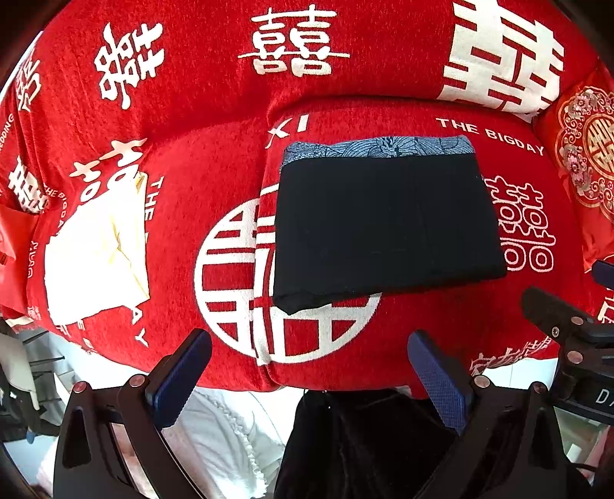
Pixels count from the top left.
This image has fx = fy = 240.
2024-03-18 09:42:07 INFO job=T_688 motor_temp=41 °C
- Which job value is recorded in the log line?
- T_688
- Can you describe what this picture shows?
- A robot gripper's view looks down on a red surface with white Chinese characters, where a folded black cloth and a folded pale yellow cloth are lying.
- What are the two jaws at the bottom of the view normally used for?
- They are used to grasp and hold objects.
- Please report the distance between the lens and the surface at <167, 204>. No need to be exact.
- Around 411 mm.
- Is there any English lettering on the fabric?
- Yes, there is.
